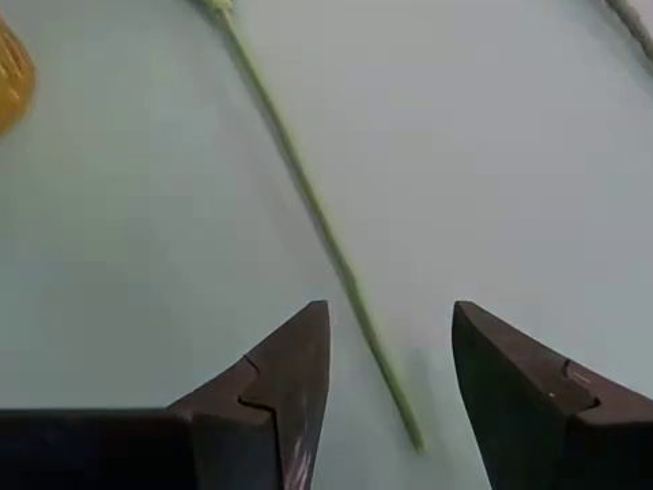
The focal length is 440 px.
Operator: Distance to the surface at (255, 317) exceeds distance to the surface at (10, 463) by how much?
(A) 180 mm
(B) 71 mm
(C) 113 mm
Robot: C
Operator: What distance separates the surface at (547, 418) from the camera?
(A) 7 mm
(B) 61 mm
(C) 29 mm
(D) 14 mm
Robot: B
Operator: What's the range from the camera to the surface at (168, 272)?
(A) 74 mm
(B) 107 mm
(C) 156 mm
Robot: C
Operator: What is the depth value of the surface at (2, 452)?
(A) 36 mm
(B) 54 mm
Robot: A
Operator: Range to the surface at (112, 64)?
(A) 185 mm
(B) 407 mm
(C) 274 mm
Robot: A
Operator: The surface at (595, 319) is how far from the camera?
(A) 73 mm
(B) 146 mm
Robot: B
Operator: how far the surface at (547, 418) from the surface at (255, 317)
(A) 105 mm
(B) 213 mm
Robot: A
